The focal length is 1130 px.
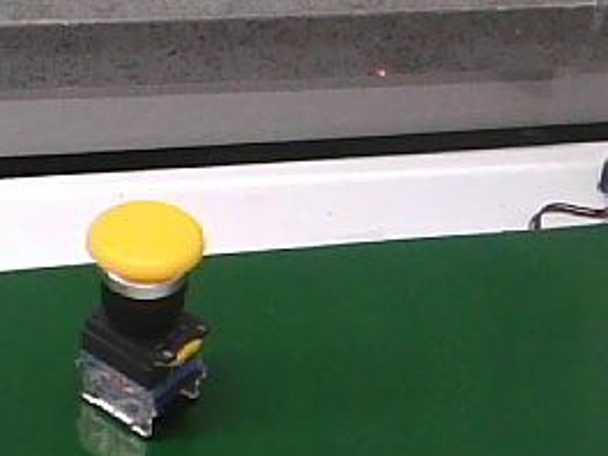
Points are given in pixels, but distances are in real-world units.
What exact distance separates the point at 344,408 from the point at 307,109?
29.0 cm

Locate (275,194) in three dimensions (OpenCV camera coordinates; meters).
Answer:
(-0.016, -0.019, 0.646)

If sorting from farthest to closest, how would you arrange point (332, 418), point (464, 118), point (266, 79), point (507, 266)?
point (464, 118) > point (266, 79) > point (507, 266) > point (332, 418)

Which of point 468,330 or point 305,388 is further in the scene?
point 468,330

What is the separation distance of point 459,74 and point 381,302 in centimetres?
24.7

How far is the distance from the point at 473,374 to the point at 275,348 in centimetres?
7.5

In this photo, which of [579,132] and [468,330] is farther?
[579,132]

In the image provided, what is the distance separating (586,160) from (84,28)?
315 mm

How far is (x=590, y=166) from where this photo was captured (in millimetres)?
705

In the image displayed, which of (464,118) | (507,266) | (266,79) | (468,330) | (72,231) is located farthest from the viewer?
(464,118)

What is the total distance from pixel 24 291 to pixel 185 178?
0.221 meters

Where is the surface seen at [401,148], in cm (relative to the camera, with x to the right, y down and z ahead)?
(5.9, -4.8, 70.3)

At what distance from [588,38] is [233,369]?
35.4 cm

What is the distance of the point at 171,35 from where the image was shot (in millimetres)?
599

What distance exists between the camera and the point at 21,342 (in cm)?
41.6

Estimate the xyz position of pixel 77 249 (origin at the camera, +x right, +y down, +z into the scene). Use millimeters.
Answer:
(-118, 11, 579)

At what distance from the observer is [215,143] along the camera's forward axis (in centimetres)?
66.4

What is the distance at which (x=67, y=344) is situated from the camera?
41.8cm

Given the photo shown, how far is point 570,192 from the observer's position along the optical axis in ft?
2.227

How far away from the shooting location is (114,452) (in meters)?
0.377

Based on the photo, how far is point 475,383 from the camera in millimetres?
430

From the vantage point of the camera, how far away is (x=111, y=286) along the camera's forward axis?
34.9 centimetres

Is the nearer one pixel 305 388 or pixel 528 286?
pixel 305 388
